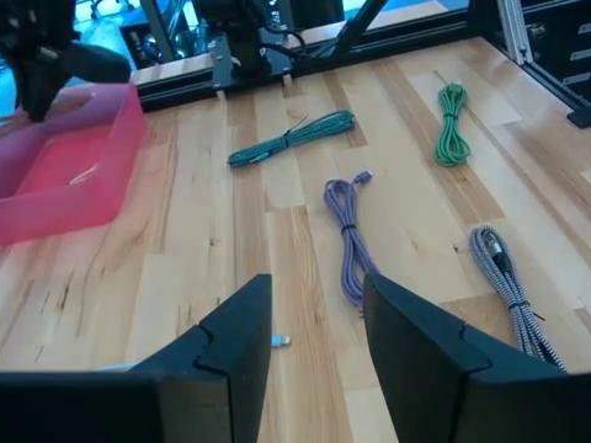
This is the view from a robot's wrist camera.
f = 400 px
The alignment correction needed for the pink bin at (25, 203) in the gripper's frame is 29.4 cm to the left and 7.0 cm down.
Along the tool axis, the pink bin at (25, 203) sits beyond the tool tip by 31.7 cm.
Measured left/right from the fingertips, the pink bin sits 29.4 cm to the left.
